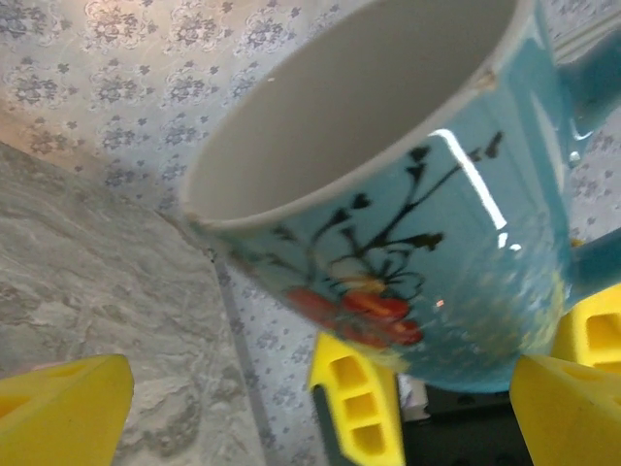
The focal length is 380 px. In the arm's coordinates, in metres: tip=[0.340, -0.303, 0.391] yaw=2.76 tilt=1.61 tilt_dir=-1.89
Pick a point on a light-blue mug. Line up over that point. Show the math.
Light-blue mug: pixel (384, 183)
Spot straight below the gripper: (320, 376)
Offset right in the image ≈ -0.041 m (measured in the arm's xy plane; from this camera angle, the point appears right of the landing spot)
Offset up in the image ≈ -0.020 m (measured in the arm's xy plane; from this camera angle, the point appears above the landing spot)
Image right, in the arm's axes = (cos(yaw), sin(yaw)) = (cos(2.76), sin(2.76)) = (-0.928, 0.372)
Image up, in the arm's axes = (-sin(yaw), cos(yaw)) = (-0.372, -0.928)
Move = offset right × image right + offset up × image up = -0.041 × (-0.928, 0.372) + (-0.020) × (-0.372, -0.928) = (0.045, 0.003) m
New position = tip + move = (0.340, -0.303) + (0.045, 0.003) = (0.385, -0.300) m
Length of the move = √(0.045² + 0.003²) = 0.045 m
Lined up before the move (within 0.02 m)? 0.045 ≥ 0.02, so no
